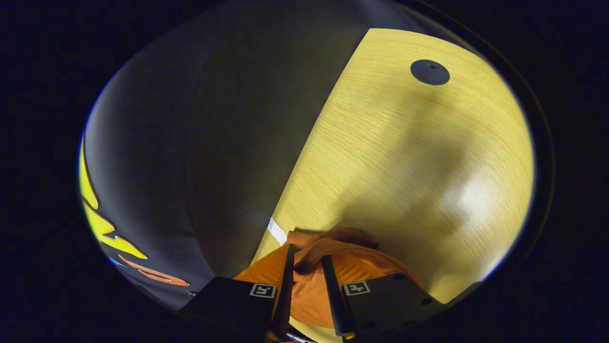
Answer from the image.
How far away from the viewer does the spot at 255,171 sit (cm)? 23.5 centimeters
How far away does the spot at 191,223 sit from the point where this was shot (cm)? 17.9 centimeters
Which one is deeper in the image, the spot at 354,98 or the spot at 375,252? the spot at 354,98
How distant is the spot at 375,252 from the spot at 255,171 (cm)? 20.8 centimeters
